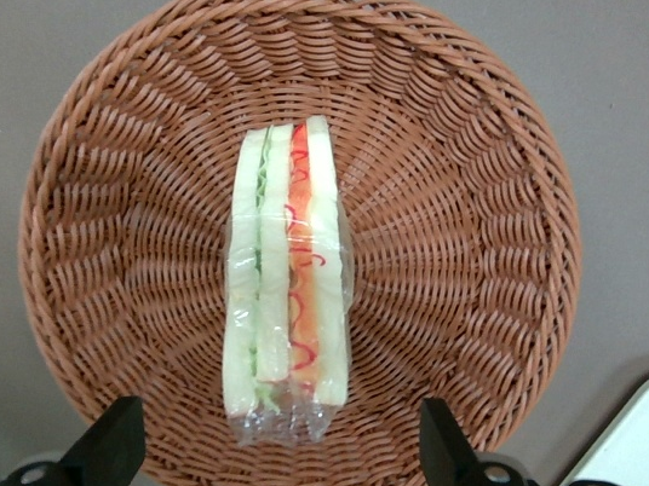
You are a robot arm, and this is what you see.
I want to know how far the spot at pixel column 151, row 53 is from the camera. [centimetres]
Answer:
Roughly 23.0 centimetres.
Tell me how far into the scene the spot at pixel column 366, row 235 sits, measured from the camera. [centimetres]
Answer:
Roughly 27.8 centimetres.
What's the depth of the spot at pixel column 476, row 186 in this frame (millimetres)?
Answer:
Roughly 269 millimetres.
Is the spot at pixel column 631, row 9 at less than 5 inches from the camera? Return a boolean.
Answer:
False
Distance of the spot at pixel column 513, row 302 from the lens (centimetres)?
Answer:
Roughly 25.8 centimetres.
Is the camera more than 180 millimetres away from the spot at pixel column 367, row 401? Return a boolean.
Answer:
True
